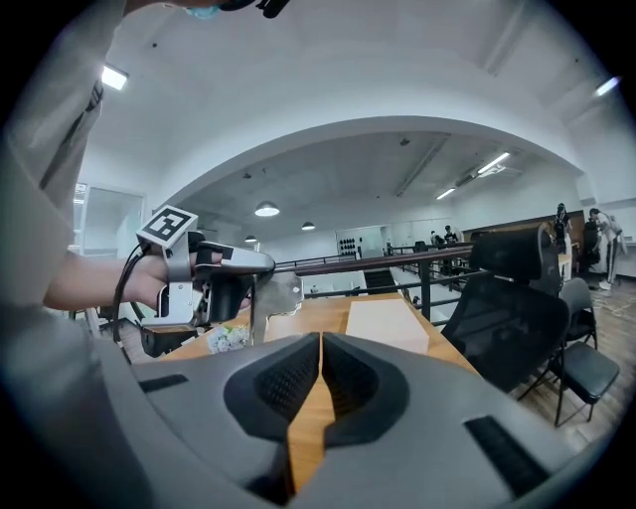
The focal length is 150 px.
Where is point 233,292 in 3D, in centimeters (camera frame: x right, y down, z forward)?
(-12.8, 4.9, 19.9)

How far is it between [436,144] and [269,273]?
4.607 meters

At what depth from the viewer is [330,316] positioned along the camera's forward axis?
28.23 inches

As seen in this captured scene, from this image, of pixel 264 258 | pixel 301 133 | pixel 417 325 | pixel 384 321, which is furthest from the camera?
pixel 301 133

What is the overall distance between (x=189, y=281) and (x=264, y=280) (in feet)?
0.321

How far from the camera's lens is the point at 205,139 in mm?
1337

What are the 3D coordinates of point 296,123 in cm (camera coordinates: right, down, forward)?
(-21.6, -120.9, 106.5)

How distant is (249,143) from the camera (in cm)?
116.9

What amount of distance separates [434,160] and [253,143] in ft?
15.414

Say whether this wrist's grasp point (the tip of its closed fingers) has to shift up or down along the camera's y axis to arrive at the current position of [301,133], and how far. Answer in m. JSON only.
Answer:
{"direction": "up", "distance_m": 1.157}

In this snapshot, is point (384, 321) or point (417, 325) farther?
point (384, 321)

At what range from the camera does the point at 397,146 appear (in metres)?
2.963

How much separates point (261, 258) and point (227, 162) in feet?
5.595

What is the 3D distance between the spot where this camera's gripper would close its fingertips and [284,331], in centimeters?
57.9

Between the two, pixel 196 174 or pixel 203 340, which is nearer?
pixel 203 340

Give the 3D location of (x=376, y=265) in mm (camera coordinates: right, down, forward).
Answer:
(401, 50, 1052)

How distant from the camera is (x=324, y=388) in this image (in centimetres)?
29.8

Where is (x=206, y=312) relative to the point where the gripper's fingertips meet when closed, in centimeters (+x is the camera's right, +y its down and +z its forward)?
(-15.0, 2.0, 6.4)

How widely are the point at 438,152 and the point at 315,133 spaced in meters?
3.941

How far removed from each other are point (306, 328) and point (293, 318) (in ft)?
0.477

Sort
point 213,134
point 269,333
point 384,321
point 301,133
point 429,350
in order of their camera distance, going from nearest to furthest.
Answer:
point 429,350, point 384,321, point 269,333, point 301,133, point 213,134

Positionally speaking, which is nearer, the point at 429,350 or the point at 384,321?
the point at 429,350

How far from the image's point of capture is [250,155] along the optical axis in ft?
4.094

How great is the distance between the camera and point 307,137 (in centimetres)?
114.8

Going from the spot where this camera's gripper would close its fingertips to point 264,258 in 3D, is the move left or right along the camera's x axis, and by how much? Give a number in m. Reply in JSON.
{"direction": "left", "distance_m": 0.074}

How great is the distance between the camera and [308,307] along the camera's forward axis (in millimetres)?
876

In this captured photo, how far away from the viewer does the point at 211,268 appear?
0.164 m
